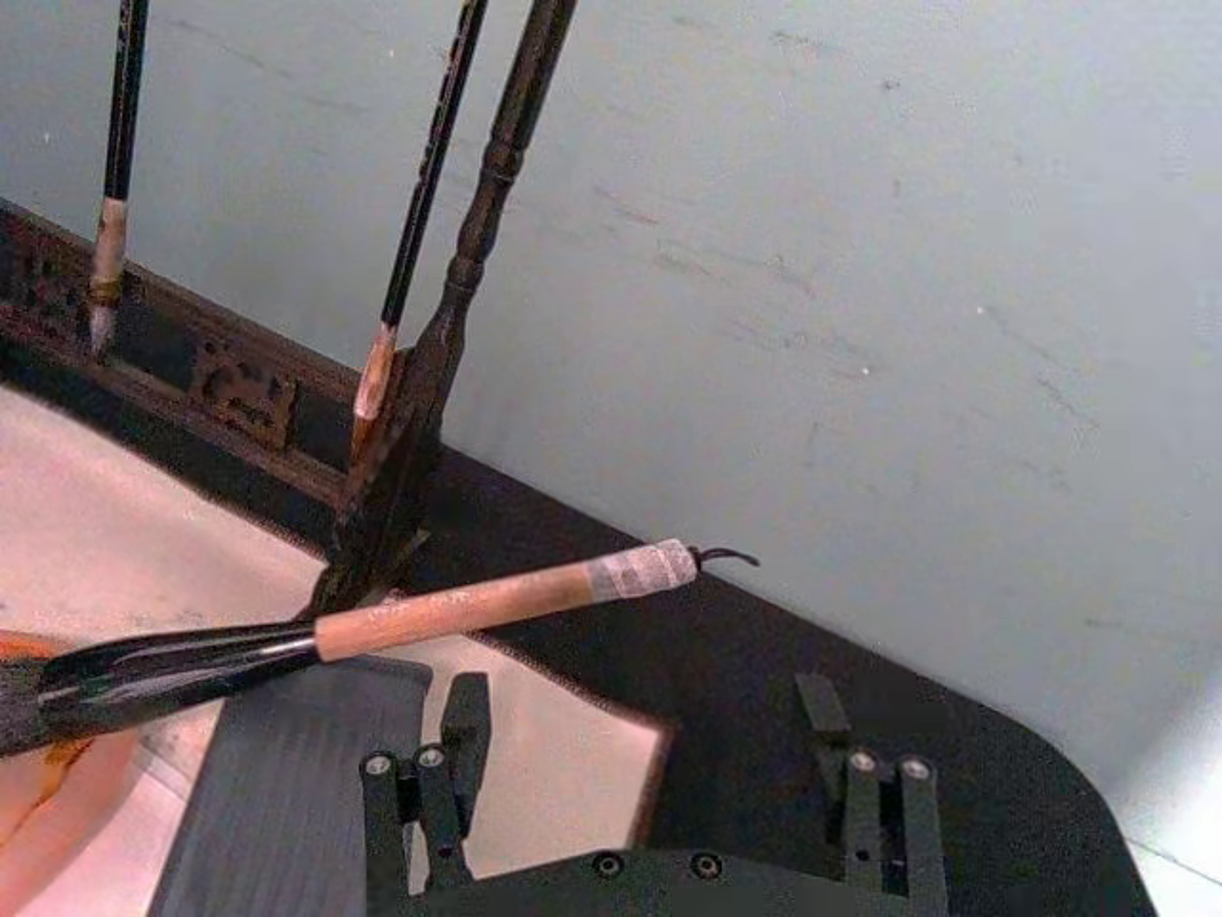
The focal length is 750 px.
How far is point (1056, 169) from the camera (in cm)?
35.4
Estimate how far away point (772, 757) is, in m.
0.347
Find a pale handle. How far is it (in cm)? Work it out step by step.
Location: (642, 572)
Edges: (318, 642), (694, 559)
Size in pixels = sqrt((694 - 318)^2 + (642 - 559)^2) = 385 px
True size ≈ 11.4 cm
Depth = focal length * true size / size in pixels = 750 * 11.4 / 385 = 22.2 cm
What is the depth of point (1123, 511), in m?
0.398
